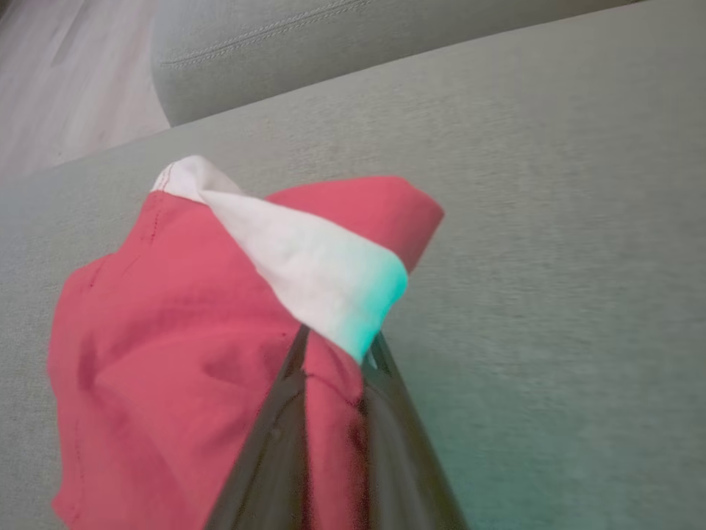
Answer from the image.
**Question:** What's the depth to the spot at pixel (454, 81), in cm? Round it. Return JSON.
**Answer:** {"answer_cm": 24}

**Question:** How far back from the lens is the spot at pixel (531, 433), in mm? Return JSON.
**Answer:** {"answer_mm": 136}

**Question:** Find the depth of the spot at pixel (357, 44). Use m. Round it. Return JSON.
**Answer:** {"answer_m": 0.41}

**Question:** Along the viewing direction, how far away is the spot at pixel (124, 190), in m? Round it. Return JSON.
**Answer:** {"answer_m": 0.28}

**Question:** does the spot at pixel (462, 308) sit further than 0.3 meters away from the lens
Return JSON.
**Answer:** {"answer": false}

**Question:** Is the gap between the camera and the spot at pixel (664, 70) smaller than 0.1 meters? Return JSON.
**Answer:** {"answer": false}

